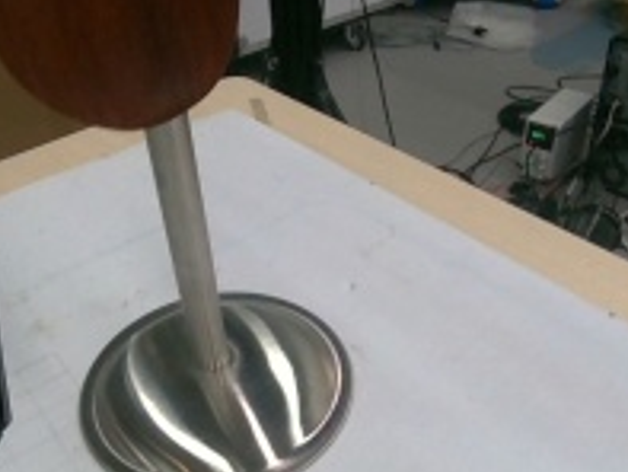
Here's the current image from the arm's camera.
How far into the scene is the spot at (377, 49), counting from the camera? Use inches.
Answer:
97.9 inches
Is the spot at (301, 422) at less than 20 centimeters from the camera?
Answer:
No
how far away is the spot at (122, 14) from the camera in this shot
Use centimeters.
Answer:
19.4 centimeters
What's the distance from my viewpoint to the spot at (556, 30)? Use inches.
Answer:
99.7 inches
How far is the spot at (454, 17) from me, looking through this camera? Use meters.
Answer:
2.621 meters
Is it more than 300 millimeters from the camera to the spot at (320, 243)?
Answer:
Yes
